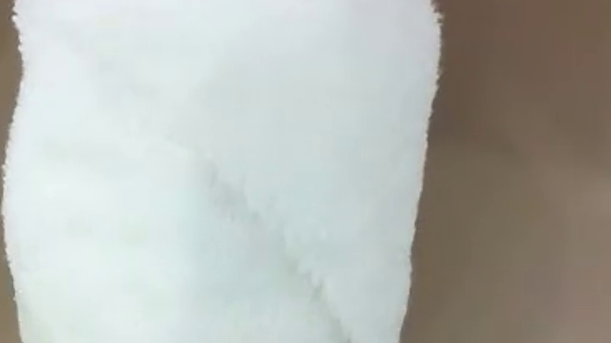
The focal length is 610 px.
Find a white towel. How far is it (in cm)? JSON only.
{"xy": [218, 132], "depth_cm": 8.1}
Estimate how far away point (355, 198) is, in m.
0.09
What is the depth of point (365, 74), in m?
0.08
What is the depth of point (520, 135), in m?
0.15
